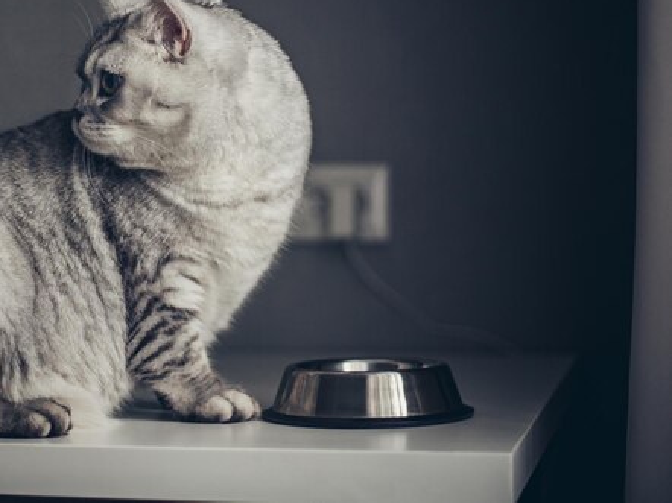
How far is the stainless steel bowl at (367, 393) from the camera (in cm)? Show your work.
Edge pixels: (264, 410), (474, 410)
True span ~ 19.7 cm
Span in the image = 474 - 264 = 210 px
Focal length ~ 1120 px
Distance from the camera = focal length * true span / span in the image = 1120 * 19.7 / 210 = 105.1 cm
